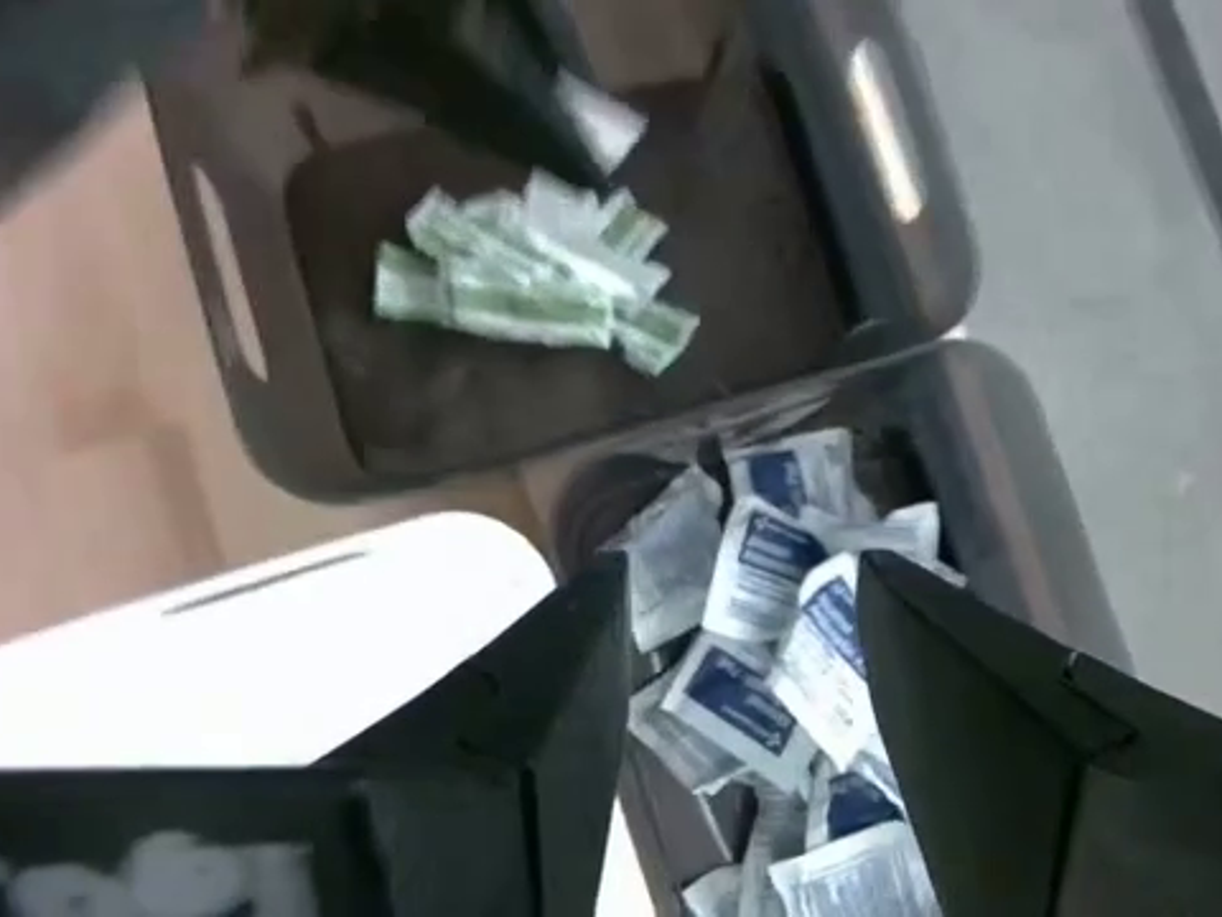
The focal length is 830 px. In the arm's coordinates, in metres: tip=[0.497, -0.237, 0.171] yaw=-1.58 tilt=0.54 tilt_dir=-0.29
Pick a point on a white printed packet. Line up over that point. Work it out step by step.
White printed packet: pixel (670, 536)
Where the gripper would land: (632, 596)
Error right in the picture ≈ 0.012 m
Error up in the picture ≈ 0.019 m
Picture right, in the arm's axes = (cos(yaw), sin(yaw)) = (cos(-1.58), sin(-1.58)) = (-0.009, -1.000)
Picture up, in the arm's axes = (-sin(yaw), cos(yaw)) = (1.000, -0.009)
Move = error right × picture right + error up × picture up = 0.012 × (-0.009, -1.000) + 0.019 × (1.000, -0.009) = (0.019, -0.012) m
Goal = tip + move = (0.497, -0.237) + (0.019, -0.012) = (0.516, -0.249) m
Length of the move = √(0.019² + (-0.012)²) = 0.022 m
Already lined up (within 0.02 m)? 0.022 ≥ 0.02, so no
